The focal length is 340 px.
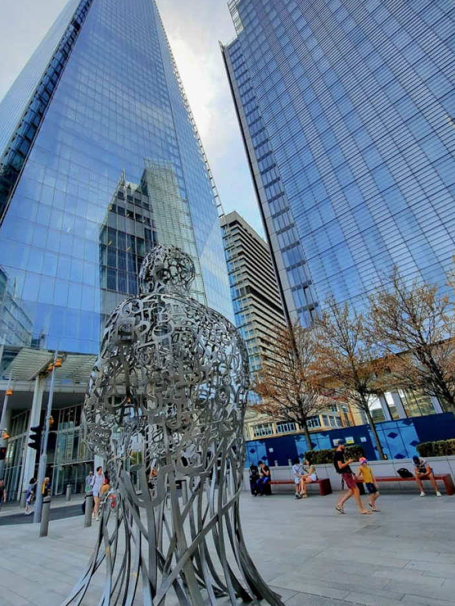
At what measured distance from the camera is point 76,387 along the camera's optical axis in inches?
972

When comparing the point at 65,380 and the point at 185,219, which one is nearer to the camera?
the point at 65,380

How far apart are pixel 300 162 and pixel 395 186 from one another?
12136 mm

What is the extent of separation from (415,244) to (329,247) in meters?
7.61

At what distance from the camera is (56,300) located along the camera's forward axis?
2418cm

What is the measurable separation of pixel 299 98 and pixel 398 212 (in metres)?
21.7

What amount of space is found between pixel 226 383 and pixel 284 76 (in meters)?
49.6

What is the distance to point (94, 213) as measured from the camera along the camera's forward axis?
1155 inches

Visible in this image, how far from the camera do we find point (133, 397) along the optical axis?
385 cm

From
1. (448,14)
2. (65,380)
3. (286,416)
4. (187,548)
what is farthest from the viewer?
(448,14)

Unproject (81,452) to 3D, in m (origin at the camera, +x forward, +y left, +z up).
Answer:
(26.84, 11.70, -11.89)

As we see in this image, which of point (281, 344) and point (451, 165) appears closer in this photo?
point (281, 344)

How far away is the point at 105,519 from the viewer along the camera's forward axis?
11.4 ft

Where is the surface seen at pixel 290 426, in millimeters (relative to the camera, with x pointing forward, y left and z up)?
(55594, -9928, -19698)

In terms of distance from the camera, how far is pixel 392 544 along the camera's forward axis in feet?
19.6

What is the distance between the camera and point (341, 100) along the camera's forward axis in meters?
34.9

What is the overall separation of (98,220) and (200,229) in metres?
18.6

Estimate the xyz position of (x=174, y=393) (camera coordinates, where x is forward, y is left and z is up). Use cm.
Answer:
(341, 54, -91)

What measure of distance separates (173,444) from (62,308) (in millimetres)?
23946

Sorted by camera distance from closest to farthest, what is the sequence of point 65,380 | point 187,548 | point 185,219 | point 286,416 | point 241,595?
point 187,548, point 241,595, point 286,416, point 65,380, point 185,219

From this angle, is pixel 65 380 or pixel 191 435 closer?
pixel 191 435

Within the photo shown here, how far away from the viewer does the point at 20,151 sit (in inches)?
1290

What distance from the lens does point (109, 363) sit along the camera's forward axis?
377cm
